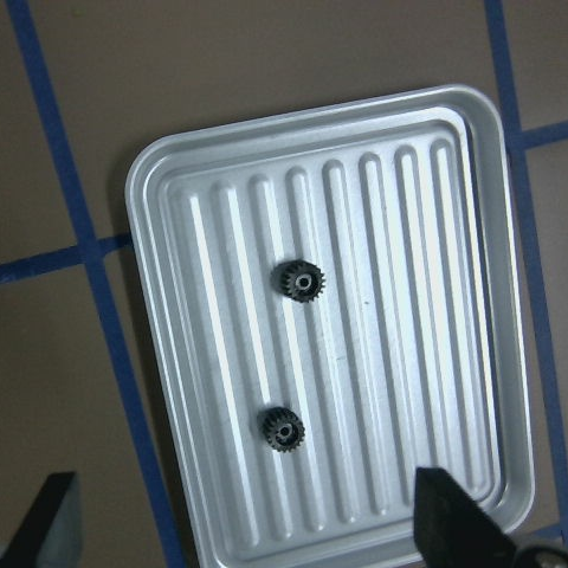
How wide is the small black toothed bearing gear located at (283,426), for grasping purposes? Probably around 0.021 meters.
